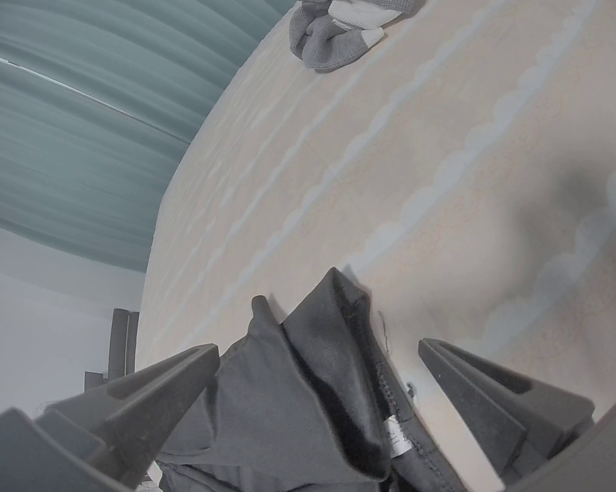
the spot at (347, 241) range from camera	148 millimeters
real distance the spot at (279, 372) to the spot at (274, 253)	102 millimeters
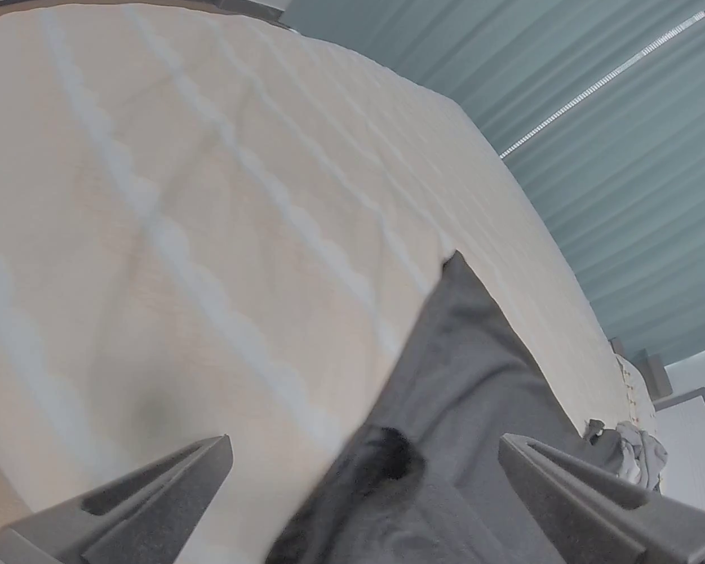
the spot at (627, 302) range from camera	1276 millimeters
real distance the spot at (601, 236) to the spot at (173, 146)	1774 millimeters
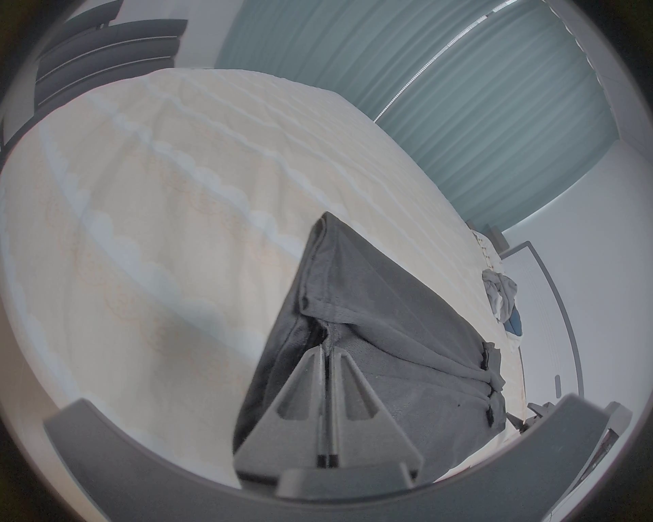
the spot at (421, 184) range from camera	625 millimeters
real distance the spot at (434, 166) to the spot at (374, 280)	1605 millimeters
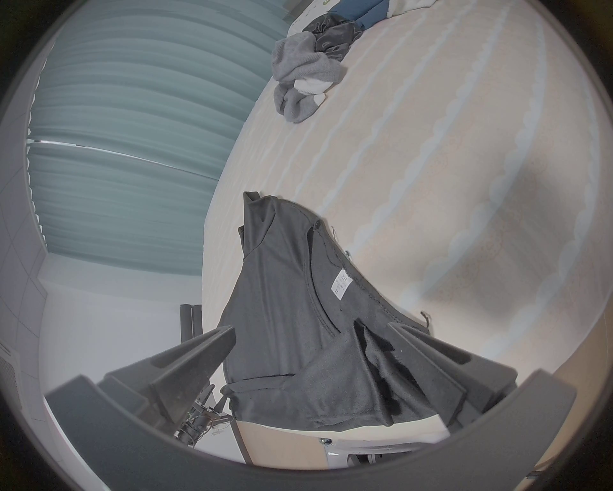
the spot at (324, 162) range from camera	237 millimeters
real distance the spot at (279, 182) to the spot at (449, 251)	318 millimeters
